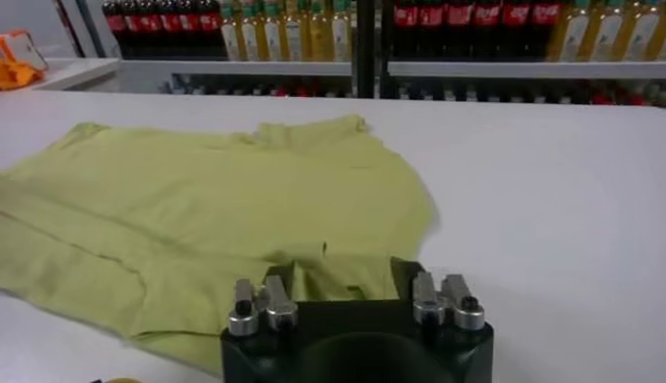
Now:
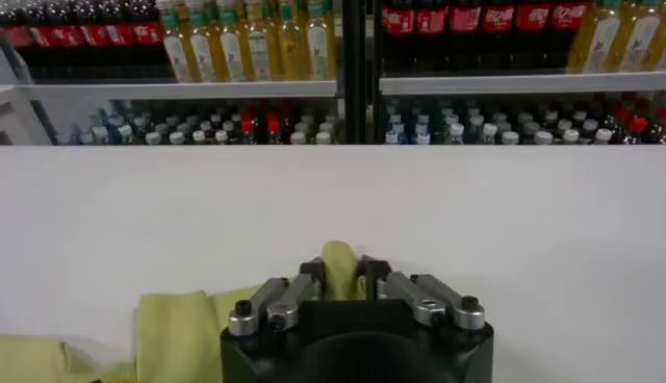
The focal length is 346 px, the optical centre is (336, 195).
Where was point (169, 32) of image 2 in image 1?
[225, 21]
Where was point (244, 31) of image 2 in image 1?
[283, 21]
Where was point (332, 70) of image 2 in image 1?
[350, 54]
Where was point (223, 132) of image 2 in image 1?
hidden
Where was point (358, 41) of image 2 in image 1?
[368, 30]
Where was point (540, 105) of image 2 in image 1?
[531, 90]
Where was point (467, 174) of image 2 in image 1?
[407, 115]
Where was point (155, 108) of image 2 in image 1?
[209, 83]
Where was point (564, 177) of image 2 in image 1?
[465, 118]
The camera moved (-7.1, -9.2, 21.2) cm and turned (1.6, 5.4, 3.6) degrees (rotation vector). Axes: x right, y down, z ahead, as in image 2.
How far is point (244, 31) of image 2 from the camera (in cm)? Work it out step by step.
Match in image 1: (283, 21)
Lens distortion: small
Without the rotation = (283, 21) rotated by (-1.6, -5.4, -3.6) degrees = (239, 34)
Shift in x = 239 - 244 = -5 px, too small to triangulate
Depth by eye ≈ 82.1 cm
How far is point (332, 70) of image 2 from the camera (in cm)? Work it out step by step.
Match in image 1: (350, 54)
Lens distortion: small
Without the rotation = (350, 54) rotated by (-1.6, -5.4, -3.6) degrees = (309, 65)
Shift in x = 309 - 332 = -23 px
Pixels from centre = 309 - 336 = -27 px
Depth = (focal length · move right - pixels from centre · move ahead) / shift = (346 · (-7.1) - (-27) · 21.2) / (-23) = (-2456.6 - (-572.4)) / (-23) = -1884.2 / (-23) = 81.9 cm
